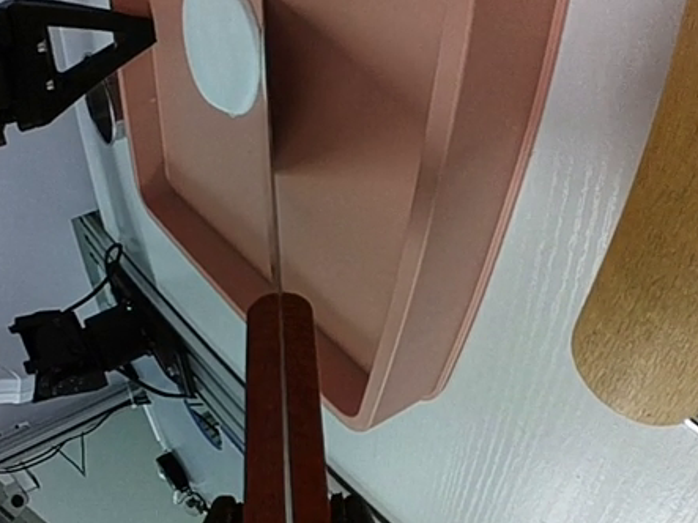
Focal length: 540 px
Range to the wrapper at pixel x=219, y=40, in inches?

I'd say 8.3 inches.

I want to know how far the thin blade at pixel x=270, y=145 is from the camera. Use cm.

The thin blade at pixel x=270, y=145 sits about 21.9 centimetres away.

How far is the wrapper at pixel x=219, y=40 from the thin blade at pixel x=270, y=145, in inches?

It comes to 2.0 inches.

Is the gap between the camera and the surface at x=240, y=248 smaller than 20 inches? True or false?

true

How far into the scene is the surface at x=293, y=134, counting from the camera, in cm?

Close to 20.9 centimetres.

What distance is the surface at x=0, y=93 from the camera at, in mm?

Somewhere near 211 millimetres.

